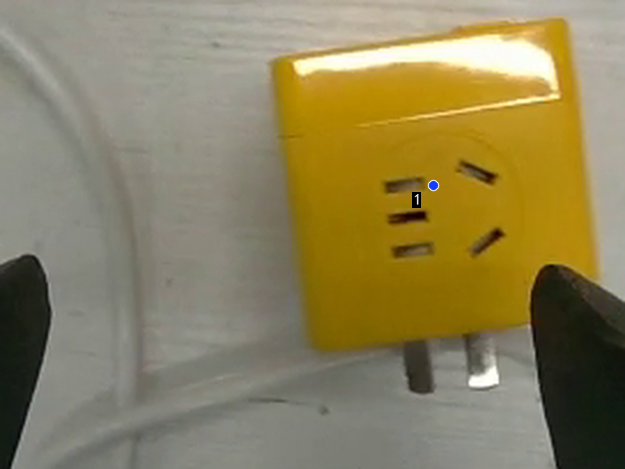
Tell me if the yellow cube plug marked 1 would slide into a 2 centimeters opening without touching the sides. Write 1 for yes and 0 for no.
0

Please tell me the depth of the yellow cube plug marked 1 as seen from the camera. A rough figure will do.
Approximately 17 centimeters.

